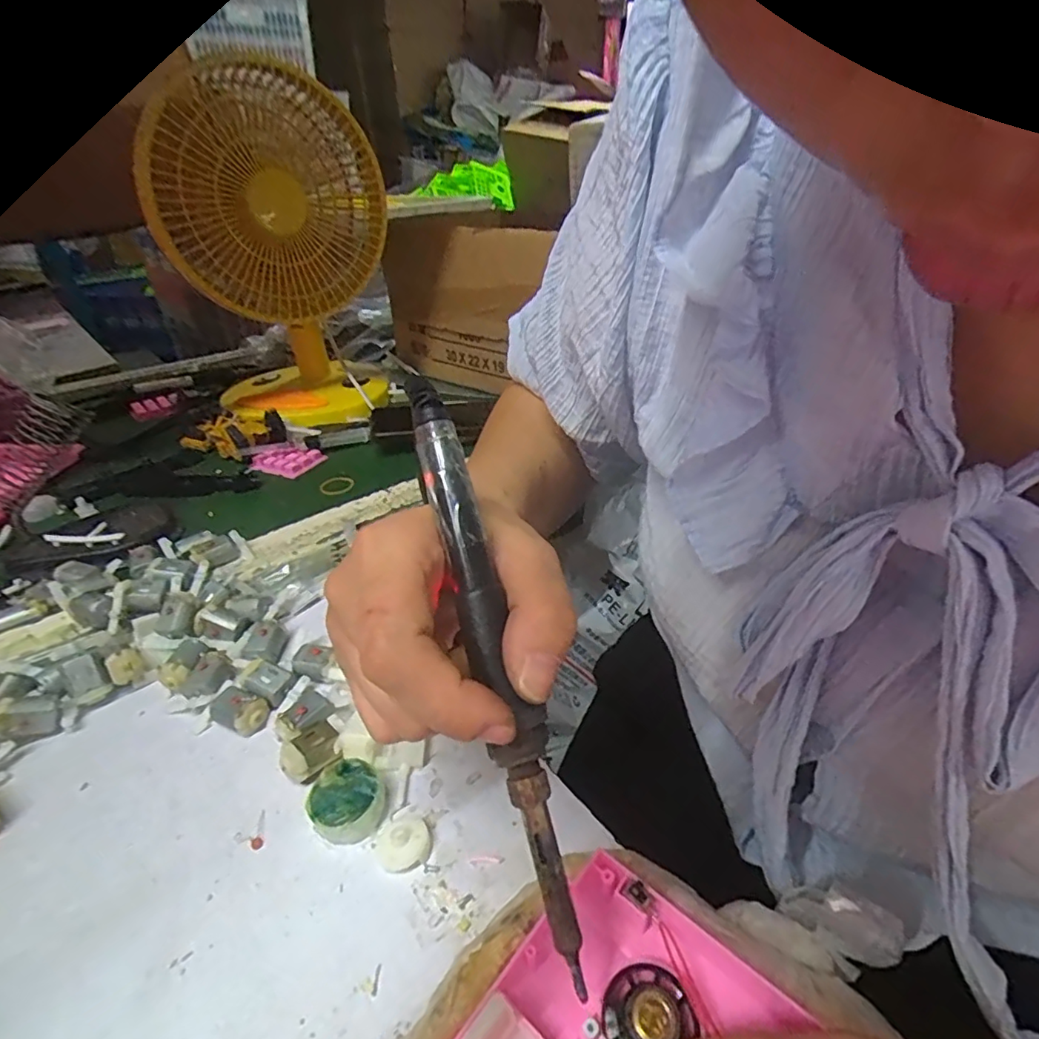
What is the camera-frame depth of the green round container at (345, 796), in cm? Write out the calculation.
Edge pixels: (345, 758), (345, 845)
Real size across the line of sight ≈ 4.0 cm
Apparent size = 845 - 758 = 87 px
Focal length ≈ 570 px
Depth = focal length * real size / apparent size = 570 * 4.0 / 87 = 26.2 cm
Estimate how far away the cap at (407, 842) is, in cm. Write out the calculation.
Edge pixels: (403, 812), (403, 874)
Real size across the line of sight ≈ 2.7 cm
Apparent size = 874 - 812 = 62 px
Depth = focal length * real size / apparent size = 570 * 2.7 / 62 = 24.8 cm
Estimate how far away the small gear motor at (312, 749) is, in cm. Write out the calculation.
Edge pixels: (281, 770), (338, 732)
Real size across the line of sight ≈ 3.4 cm
Apparent size = sqrt((338 - 281)^2 + (770 - 732)^2) = 69 px
Depth = focal length * real size / apparent size = 570 * 3.4 / 69 = 28.1 cm
